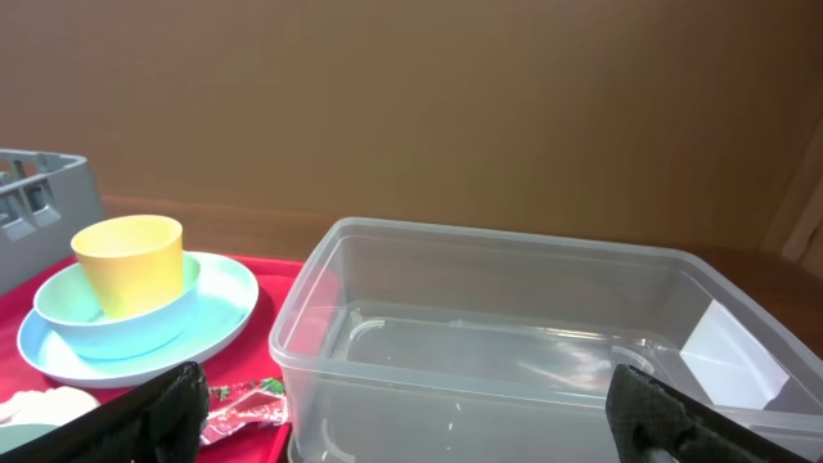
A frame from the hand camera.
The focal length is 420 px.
How far should I advance the hand so its fingertips are level with the light blue plate at (x=226, y=283)? Tell me briefly.
Answer: 28.8 centimetres in the pointing direction.
the small yellow cup less than 50 centimetres from the end effector fingertips
Answer: Yes
Would a 8.6 centimetres advance of the TCP along its approach vector fall short of the pale blue bowl at (x=100, y=338)?
Answer: Yes
